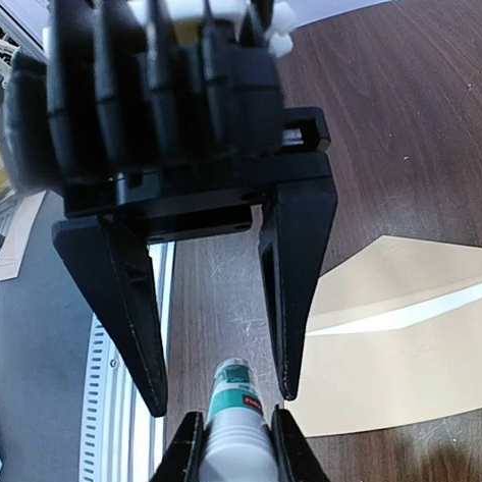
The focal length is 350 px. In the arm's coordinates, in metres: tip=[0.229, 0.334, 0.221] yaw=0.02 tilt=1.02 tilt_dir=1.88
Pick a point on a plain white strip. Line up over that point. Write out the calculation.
Plain white strip: pixel (407, 316)
Spot straight below the gripper: (235, 427)
Offset right in the picture: about 0.070 m
Offset up in the picture: about 0.083 m
Picture right, in the arm's axes = (cos(yaw), sin(yaw)) = (cos(0.02), sin(0.02)) = (1.000, 0.020)
Picture up, in the arm's axes = (-sin(yaw), cos(yaw)) = (-0.020, 1.000)
Move = offset right * picture right + offset up * picture up = 0.070 * (1.000, 0.020) + 0.083 * (-0.020, 1.000) = (0.068, 0.084) m
Goal = tip + move = (0.229, 0.334) + (0.068, 0.084) = (0.297, 0.418) m
Length of the move = sqrt(0.068^2 + 0.084^2) = 0.108 m
Lined up before moving (within 0.02 m)? 0.108 >= 0.02, so no
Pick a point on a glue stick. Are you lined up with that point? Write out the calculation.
Glue stick: pixel (239, 459)
Spot straight below the gripper: (235, 427)
Offset right in the picture: about 0.011 m
Offset up in the picture: about -0.008 m
Picture right, in the arm's axes = (cos(yaw), sin(yaw)) = (cos(0.02), sin(0.02)) = (1.000, 0.020)
Picture up, in the arm's axes = (-sin(yaw), cos(yaw)) = (-0.020, 1.000)
Move = offset right * picture right + offset up * picture up = 0.011 * (1.000, 0.020) + (-0.008) * (-0.020, 1.000) = (0.011, -0.008) m
Goal = tip + move = (0.229, 0.334) + (0.011, -0.008) = (0.240, 0.326) m
Length of the move = sqrt(0.011^2 + (-0.008)^2) = 0.014 m
Lined up (within 0.02 m)? 0.014 < 0.02, so yes
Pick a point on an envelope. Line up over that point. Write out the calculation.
Envelope: pixel (416, 338)
Spot straight below the gripper: (235, 427)
Offset right in the picture: about 0.074 m
Offset up in the picture: about 0.062 m
Picture right, in the arm's axes = (cos(yaw), sin(yaw)) = (cos(0.02), sin(0.02)) = (1.000, 0.020)
Picture up, in the arm's axes = (-sin(yaw), cos(yaw)) = (-0.020, 1.000)
Move = offset right * picture right + offset up * picture up = 0.074 * (1.000, 0.020) + 0.062 * (-0.020, 1.000) = (0.073, 0.063) m
Goal = tip + move = (0.229, 0.334) + (0.073, 0.063) = (0.302, 0.397) m
Length of the move = sqrt(0.073^2 + 0.063^2) = 0.096 m
Lined up before moving (within 0.02 m)? 0.096 >= 0.02, so no
